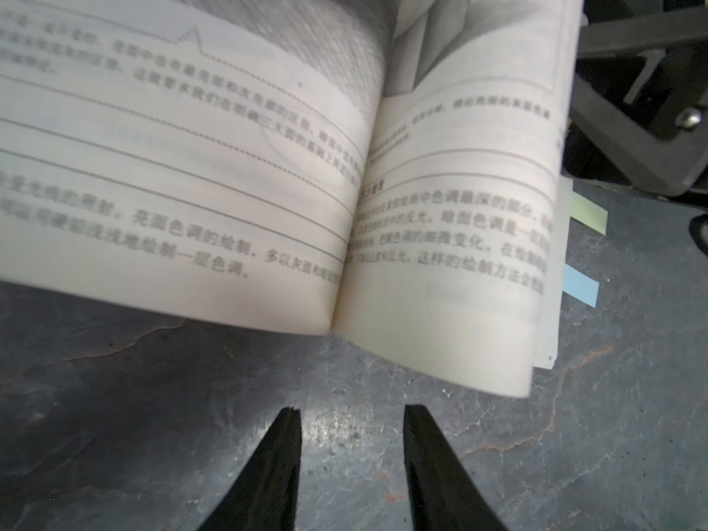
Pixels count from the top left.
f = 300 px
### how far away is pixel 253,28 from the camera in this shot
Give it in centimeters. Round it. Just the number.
9

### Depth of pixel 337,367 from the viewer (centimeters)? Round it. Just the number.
14

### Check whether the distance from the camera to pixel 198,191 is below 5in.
yep

